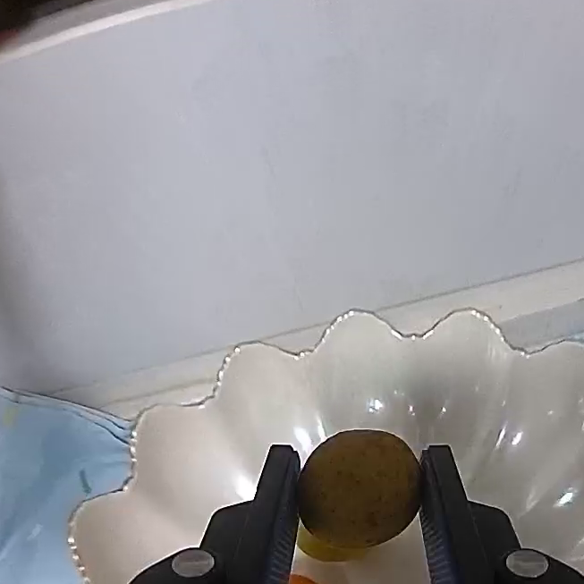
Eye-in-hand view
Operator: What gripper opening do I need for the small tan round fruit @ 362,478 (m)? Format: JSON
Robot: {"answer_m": 0.024}
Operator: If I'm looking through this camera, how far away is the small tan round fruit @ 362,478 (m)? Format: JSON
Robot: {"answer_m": 0.106}
